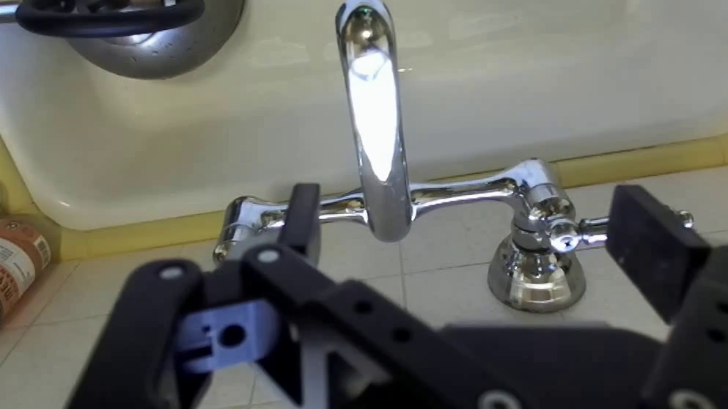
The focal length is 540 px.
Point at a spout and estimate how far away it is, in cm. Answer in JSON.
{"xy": [362, 19], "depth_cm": 25.3}
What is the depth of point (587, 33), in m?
0.621
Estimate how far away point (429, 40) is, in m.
0.628
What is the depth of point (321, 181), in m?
0.548
